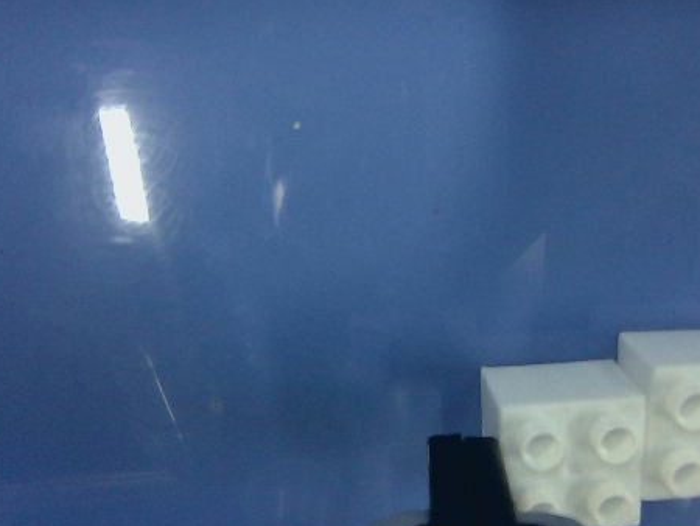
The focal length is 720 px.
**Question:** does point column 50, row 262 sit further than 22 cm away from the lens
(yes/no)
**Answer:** no

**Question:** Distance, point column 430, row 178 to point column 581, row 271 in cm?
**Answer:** 4.1

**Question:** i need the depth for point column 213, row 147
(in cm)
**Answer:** 15.2

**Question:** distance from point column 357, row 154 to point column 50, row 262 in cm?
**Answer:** 6.9

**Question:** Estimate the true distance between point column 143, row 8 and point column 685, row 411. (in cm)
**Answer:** 13.8

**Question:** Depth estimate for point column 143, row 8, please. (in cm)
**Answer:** 14.3

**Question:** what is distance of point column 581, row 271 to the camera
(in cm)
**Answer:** 16.2

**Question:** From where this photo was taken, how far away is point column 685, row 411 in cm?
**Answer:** 15.0

